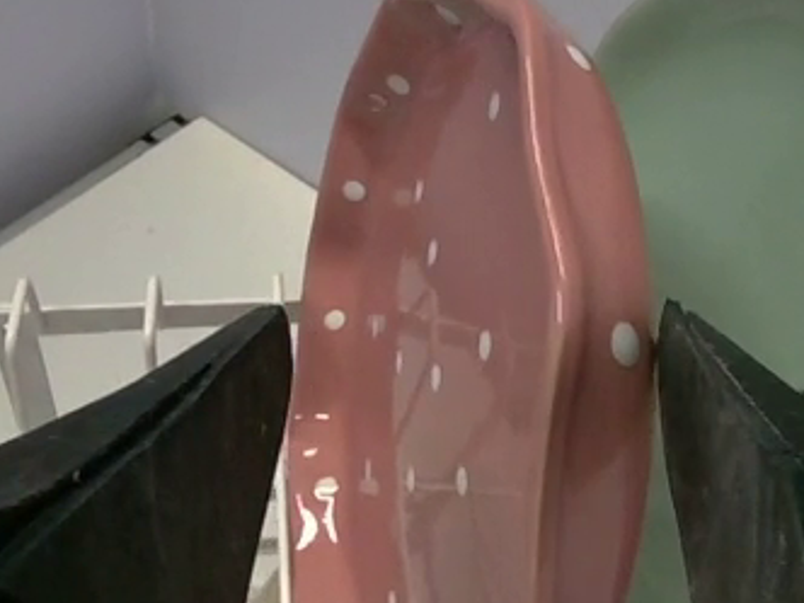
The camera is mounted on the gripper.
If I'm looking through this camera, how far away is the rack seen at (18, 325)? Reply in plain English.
Close to 27.5 centimeters.

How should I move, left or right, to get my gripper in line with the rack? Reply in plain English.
I'd say left.

